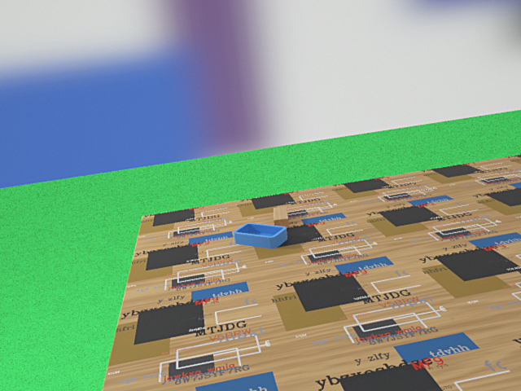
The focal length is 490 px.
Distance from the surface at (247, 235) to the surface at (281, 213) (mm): 100
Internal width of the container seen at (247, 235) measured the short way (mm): 36
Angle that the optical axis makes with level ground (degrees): 17
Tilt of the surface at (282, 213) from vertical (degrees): 90
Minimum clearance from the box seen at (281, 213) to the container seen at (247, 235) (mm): 25
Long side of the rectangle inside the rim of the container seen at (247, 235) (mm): 68
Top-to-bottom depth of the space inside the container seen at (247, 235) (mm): 14
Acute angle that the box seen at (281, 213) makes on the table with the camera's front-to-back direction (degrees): 3
